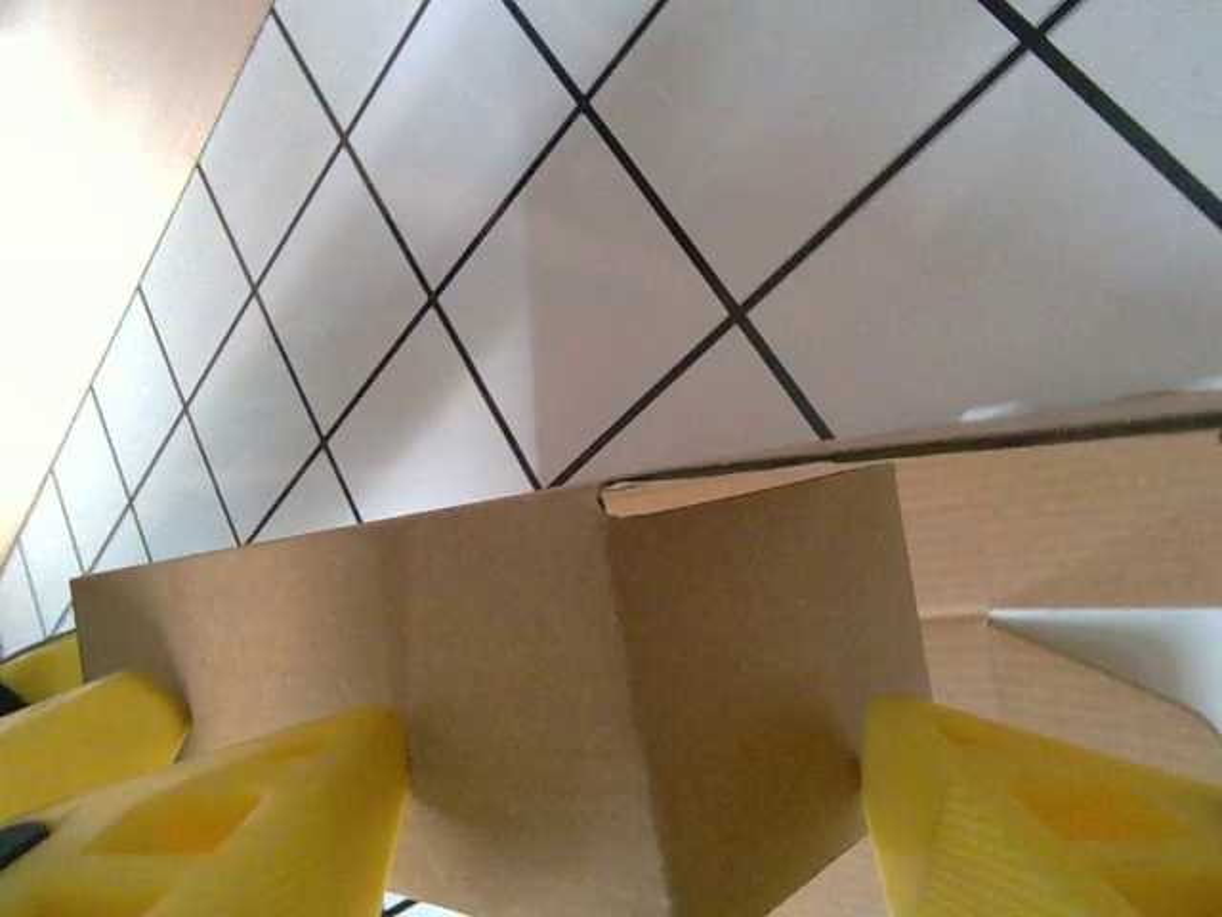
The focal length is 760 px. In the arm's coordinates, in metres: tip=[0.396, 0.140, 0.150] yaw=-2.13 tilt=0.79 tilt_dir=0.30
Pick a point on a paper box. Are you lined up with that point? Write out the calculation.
Paper box: pixel (575, 690)
Going straight down, the gripper lands at: (627, 745)
Error right in the image: about 0.006 m, after correcting for the viewing angle (in raw pixels, the point is left of the landing spot)
Error up in the image: about 0.011 m
Image right, in the arm's axes = (cos(yaw), sin(yaw)) = (cos(-2.13), sin(-2.13)) = (-0.531, -0.848)
Image up, in the arm's axes = (-sin(yaw), cos(yaw)) = (0.848, -0.531)
Move = error right * image right + error up * image up = 0.006 * (-0.531, -0.848) + 0.011 * (0.848, -0.531) = (0.006, -0.011) m
Goal = tip + move = (0.396, 0.140) + (0.006, -0.011) = (0.402, 0.129) m
Length of the move = sqrt(0.006^2 + (-0.011)^2) = 0.013 m
Lined up (within 0.02 m)? 0.013 < 0.02, so yes
